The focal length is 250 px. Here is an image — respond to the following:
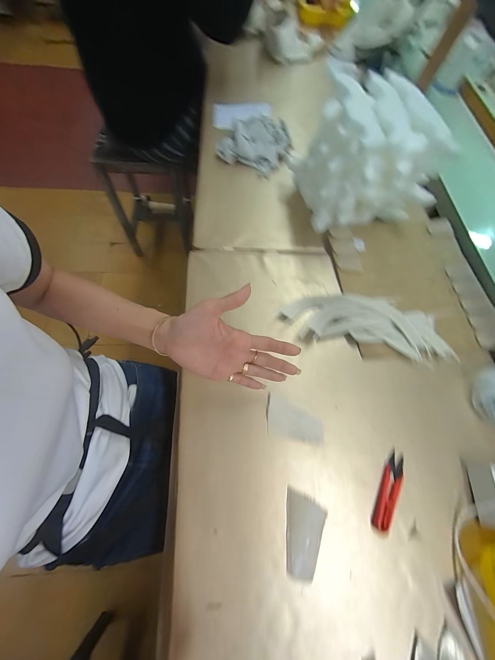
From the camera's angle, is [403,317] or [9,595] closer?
[403,317]

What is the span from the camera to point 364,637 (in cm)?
28.0

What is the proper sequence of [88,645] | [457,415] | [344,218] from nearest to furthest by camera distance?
[457,415] < [344,218] < [88,645]

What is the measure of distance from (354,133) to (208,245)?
0.302m

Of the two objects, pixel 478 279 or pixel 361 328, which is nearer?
pixel 361 328

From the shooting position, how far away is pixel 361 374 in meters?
0.400

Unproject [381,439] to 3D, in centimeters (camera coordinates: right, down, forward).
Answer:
(19.7, 16.1, 36.1)

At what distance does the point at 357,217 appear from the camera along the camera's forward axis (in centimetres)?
50.2

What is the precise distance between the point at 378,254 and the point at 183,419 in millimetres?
463

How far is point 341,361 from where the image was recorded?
1.335ft

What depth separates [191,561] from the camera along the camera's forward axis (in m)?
0.294

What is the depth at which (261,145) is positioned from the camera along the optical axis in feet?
1.885

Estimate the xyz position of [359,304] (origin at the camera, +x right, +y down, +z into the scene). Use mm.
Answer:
(193, -43, 423)

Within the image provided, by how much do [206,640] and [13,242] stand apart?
1.503 ft

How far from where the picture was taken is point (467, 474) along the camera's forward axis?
0.343 meters

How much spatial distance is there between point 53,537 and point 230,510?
22.1 cm

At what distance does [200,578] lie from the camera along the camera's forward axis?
0.948ft

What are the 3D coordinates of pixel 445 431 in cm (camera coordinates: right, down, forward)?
(29.9, 15.3, 37.0)

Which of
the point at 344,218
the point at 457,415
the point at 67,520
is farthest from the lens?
the point at 344,218

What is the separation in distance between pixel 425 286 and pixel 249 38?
0.983 m

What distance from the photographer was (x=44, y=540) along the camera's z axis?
303 millimetres

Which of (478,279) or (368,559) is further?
(478,279)

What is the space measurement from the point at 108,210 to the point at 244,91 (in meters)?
0.952
